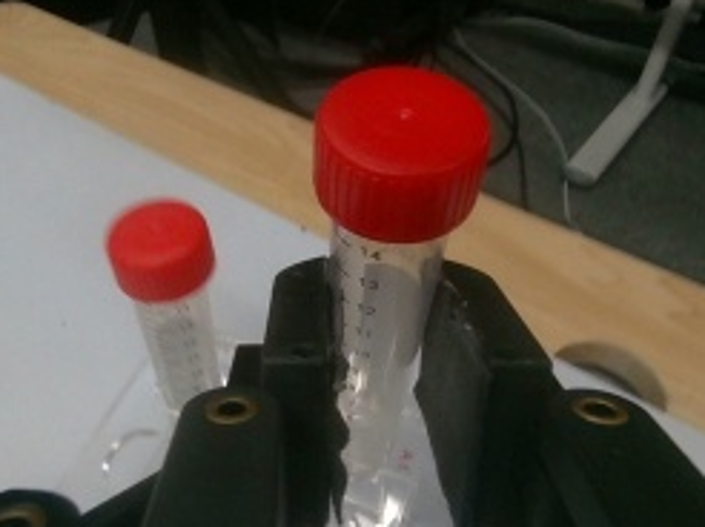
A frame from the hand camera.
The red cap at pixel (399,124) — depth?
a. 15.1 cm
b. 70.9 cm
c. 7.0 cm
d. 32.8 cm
c.
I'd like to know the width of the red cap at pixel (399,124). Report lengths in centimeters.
1.9 cm
